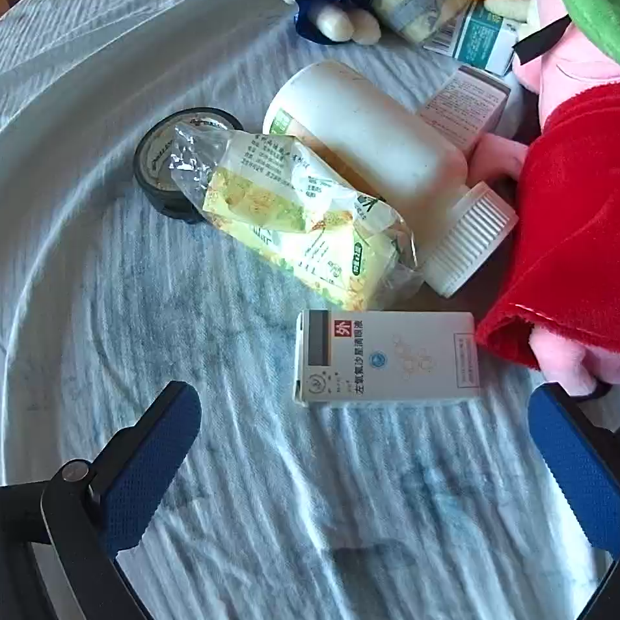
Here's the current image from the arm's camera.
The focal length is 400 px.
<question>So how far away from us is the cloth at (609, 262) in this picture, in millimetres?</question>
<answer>96 millimetres.</answer>
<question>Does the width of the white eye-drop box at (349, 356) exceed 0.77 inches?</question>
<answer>Yes.</answer>
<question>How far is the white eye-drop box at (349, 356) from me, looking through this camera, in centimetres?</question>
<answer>12.8 centimetres.</answer>
